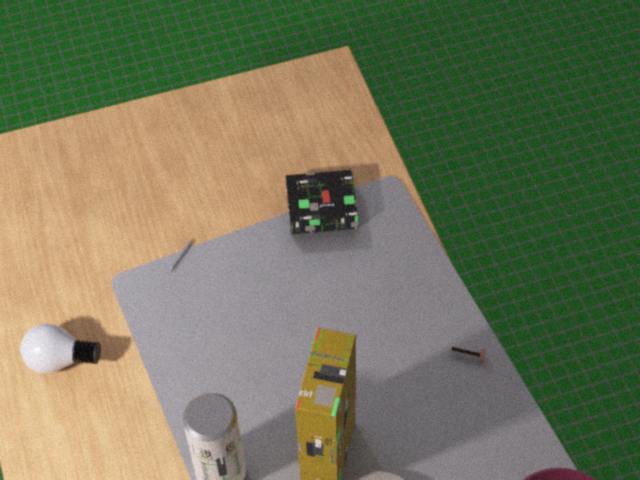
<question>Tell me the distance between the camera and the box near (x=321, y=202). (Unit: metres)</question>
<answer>1.49</answer>
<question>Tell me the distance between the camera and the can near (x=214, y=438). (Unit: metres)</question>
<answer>1.20</answer>
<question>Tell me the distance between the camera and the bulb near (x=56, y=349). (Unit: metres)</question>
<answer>1.36</answer>
